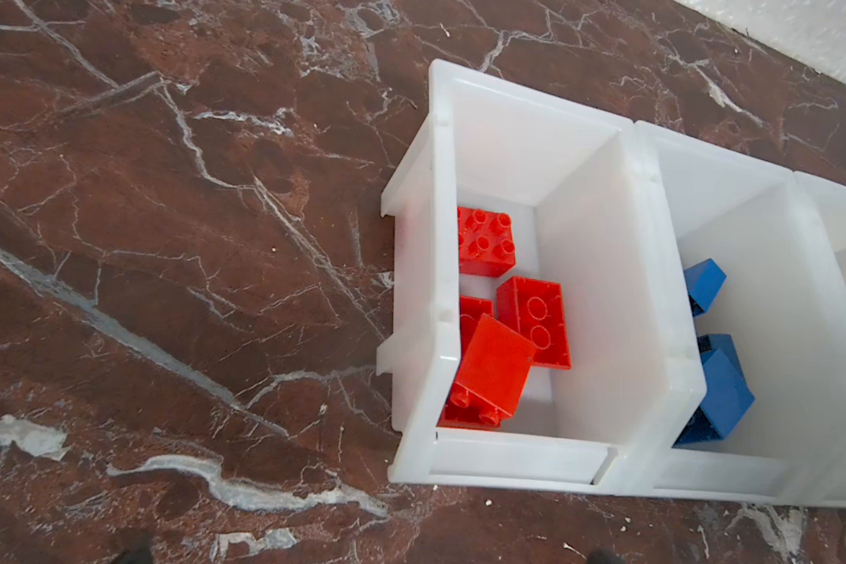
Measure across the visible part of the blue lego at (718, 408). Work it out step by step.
Actual size ≈ 4.4 cm
Edges: (709, 441), (732, 361)
Size in the image = √((732 - 709)² + (441 - 361)²) = 83 px
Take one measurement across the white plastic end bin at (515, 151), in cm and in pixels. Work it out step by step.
Actual size ≈ 18.2 cm
Edges: (538, 488), (547, 95)
Size in the image = √((547 - 538)² + (488 - 95)²) = 393 px
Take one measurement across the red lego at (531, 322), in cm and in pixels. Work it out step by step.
Actual size ≈ 4.6 cm
Edges: (526, 278), (537, 365)
Size in the image = √((537 - 526)² + (365 - 278)²) = 88 px
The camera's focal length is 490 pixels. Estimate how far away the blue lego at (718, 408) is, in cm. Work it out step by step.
Depth = focal length · actual size / size in the image = 490 · 4.4 / 83 = 26.0 cm
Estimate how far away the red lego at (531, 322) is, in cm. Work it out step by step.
Depth = focal length · actual size / size in the image = 490 · 4.6 / 88 = 25.6 cm
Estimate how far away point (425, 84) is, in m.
0.34
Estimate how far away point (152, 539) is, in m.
0.20
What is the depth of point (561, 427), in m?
0.27
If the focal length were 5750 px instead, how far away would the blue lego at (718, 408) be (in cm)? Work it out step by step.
Depth = focal length · actual size / size in the image = 5750 · 4.4 / 83 = 304.8 cm
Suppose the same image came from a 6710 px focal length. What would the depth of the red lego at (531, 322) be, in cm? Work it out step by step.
Depth = focal length · actual size / size in the image = 6710 · 4.6 / 88 = 350.7 cm
